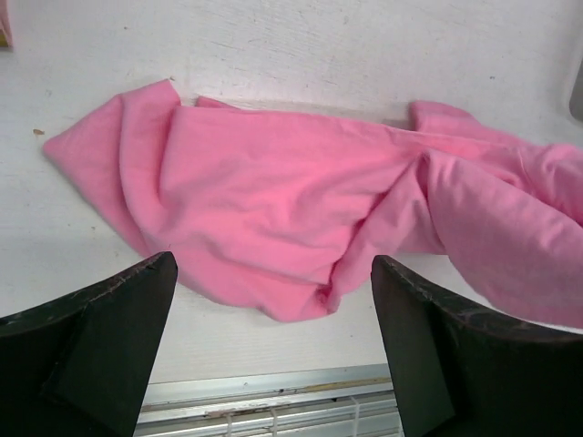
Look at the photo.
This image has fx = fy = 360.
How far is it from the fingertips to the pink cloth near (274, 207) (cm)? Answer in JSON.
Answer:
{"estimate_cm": 14.6}
